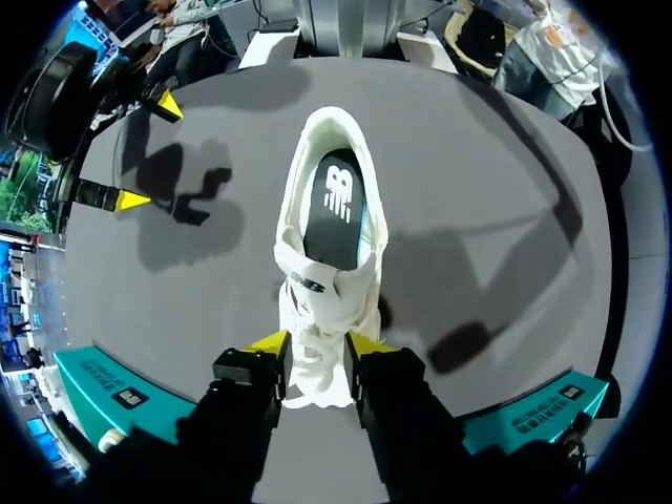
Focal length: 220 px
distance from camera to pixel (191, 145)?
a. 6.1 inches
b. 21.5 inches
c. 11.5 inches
c. 11.5 inches

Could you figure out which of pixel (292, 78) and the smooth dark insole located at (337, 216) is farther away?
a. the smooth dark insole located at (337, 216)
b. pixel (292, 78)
b. pixel (292, 78)

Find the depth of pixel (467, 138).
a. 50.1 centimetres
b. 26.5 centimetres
b. 26.5 centimetres

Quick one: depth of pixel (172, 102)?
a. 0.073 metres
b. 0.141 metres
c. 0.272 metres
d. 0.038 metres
b. 0.141 metres

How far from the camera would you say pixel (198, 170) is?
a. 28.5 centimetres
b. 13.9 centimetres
a. 28.5 centimetres

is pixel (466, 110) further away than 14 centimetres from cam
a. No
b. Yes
b. Yes

